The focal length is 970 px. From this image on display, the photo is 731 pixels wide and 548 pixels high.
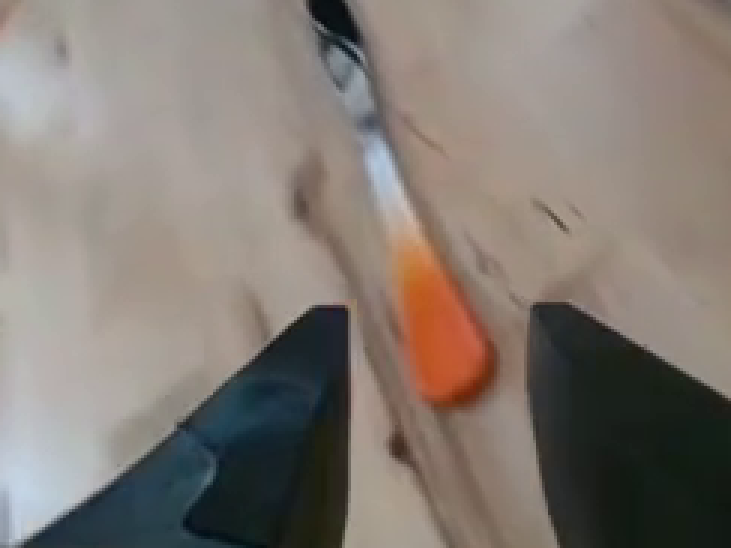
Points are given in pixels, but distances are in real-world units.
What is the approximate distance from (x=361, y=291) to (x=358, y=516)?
70 mm

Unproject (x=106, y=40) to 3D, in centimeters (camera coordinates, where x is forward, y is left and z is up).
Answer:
(49.2, 13.4, 12.1)

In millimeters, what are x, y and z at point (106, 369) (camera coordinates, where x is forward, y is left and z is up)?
(346, 92, -33)

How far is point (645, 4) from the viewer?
0.295m

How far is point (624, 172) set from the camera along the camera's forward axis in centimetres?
26.8

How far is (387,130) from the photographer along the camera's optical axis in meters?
0.330

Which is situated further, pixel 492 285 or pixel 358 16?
pixel 358 16

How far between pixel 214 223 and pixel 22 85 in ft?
0.744

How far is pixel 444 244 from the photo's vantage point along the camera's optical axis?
29.1 centimetres

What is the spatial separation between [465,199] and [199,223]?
0.377 ft

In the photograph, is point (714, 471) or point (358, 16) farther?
point (358, 16)

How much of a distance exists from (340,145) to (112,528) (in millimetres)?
287

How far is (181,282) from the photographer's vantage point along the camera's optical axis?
1.149 feet

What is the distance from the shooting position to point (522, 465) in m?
0.239

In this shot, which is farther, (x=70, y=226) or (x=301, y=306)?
(x=70, y=226)

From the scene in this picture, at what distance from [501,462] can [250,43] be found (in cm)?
23.9

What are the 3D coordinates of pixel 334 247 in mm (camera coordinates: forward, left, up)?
(315, 10, 9)

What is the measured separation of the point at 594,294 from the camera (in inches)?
9.96

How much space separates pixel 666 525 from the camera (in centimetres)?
7.3

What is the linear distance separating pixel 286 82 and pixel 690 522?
33.0 centimetres

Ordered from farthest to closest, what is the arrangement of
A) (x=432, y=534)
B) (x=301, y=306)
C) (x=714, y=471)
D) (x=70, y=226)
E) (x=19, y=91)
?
(x=19, y=91) → (x=70, y=226) → (x=301, y=306) → (x=432, y=534) → (x=714, y=471)

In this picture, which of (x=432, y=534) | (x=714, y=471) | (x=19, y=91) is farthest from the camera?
(x=19, y=91)

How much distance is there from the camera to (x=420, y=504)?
24.9cm
